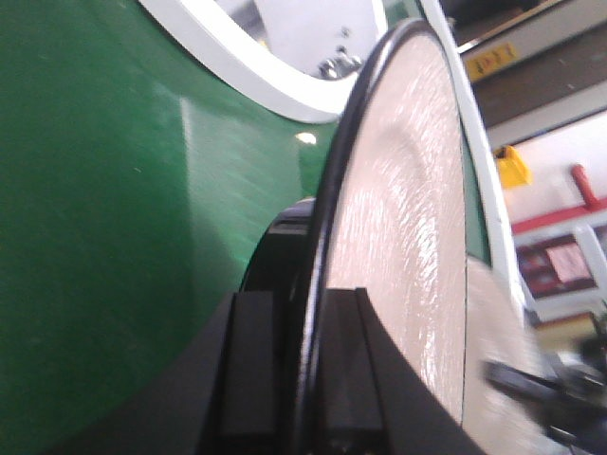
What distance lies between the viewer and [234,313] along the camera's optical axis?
10.6 cm

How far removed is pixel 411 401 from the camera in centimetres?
7.9

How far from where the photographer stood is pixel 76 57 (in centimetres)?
33.3

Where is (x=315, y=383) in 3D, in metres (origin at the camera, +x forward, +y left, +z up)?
(0.085, -0.004, -0.032)

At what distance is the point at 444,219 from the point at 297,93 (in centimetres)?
29.5

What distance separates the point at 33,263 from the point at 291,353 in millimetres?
230

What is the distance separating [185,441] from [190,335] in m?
0.281

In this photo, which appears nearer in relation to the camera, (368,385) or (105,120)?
(368,385)

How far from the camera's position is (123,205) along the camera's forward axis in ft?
1.075

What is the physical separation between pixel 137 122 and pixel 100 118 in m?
0.032

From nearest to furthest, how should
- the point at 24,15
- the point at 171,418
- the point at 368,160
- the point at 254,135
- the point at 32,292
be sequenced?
the point at 171,418 < the point at 368,160 < the point at 32,292 < the point at 24,15 < the point at 254,135

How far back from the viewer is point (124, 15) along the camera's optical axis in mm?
373

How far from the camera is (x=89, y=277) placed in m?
0.292

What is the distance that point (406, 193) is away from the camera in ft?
0.669

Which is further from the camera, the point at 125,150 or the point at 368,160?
the point at 125,150

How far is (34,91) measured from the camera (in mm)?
301

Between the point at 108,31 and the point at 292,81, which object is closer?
the point at 108,31

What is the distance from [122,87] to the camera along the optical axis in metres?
0.360

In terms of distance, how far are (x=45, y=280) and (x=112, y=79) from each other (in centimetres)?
16.2

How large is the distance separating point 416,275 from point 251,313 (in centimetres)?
14.3

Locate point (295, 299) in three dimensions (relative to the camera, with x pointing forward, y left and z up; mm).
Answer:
(100, 0, -19)

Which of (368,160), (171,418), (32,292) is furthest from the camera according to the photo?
(32,292)

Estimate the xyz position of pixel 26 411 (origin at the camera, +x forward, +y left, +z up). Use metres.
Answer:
(0.242, 0.137, -0.105)
